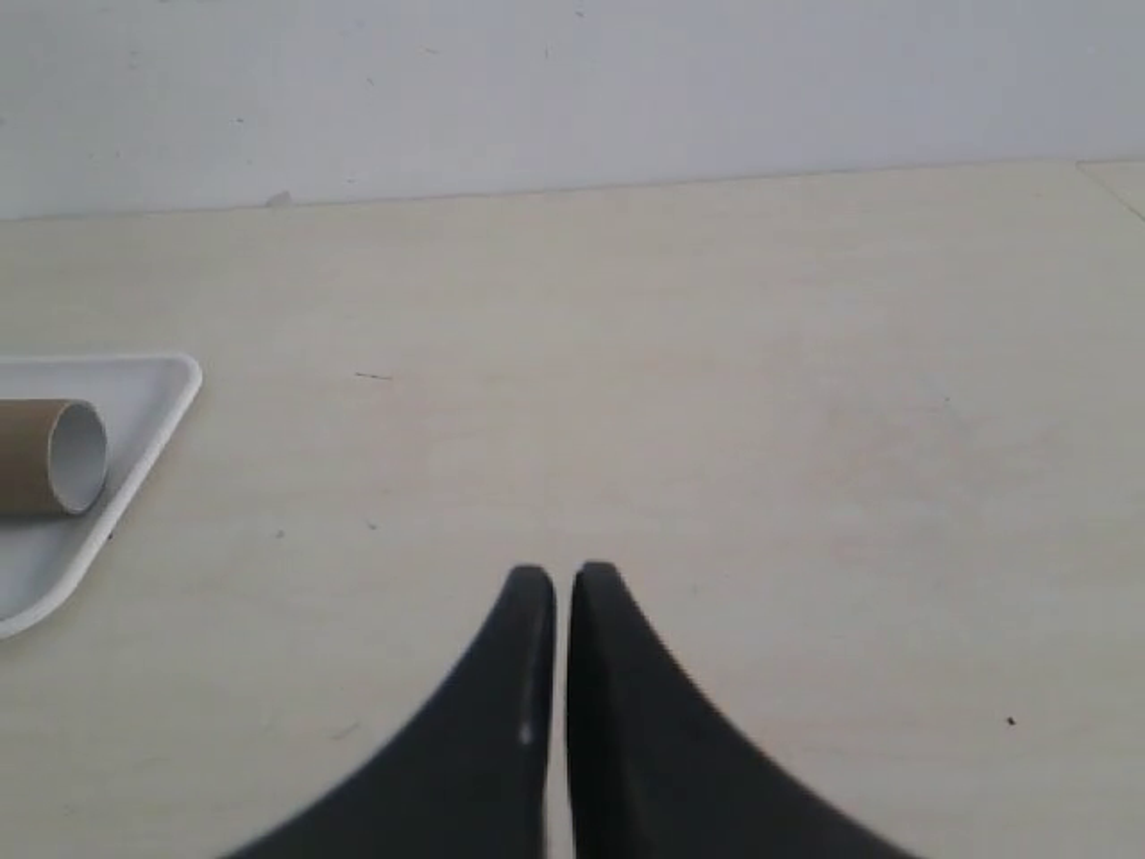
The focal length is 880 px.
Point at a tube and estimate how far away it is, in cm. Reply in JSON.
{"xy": [45, 457], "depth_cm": 38.7}
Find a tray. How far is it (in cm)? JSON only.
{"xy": [126, 457], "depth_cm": 43.7}
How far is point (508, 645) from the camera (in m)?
0.093
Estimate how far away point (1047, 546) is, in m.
0.355
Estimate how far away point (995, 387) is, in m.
0.445
